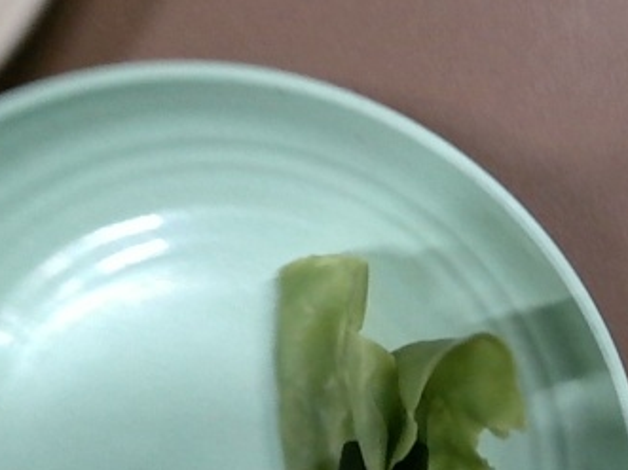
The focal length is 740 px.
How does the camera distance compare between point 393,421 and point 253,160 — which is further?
point 253,160

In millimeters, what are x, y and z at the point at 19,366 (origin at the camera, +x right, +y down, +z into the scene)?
(-68, 31, 187)

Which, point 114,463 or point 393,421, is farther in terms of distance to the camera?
point 114,463

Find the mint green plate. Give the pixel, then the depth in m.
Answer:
(52, 381), 0.188 m

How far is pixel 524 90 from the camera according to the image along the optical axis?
177 millimetres

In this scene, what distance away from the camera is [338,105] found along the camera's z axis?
162mm

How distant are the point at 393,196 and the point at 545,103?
46mm

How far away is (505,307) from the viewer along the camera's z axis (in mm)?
172

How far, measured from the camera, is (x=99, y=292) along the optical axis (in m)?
0.186

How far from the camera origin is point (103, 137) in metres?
0.170

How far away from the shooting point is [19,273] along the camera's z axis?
0.598ft

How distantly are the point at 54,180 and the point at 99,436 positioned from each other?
63 millimetres

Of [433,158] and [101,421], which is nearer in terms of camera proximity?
[433,158]

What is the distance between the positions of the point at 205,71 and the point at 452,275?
7.3 centimetres

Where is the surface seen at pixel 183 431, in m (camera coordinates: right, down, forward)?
(-0.031, 0.047, 0.186)

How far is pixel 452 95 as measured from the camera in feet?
0.589

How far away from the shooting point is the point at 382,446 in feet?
0.469

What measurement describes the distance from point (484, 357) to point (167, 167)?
0.084m
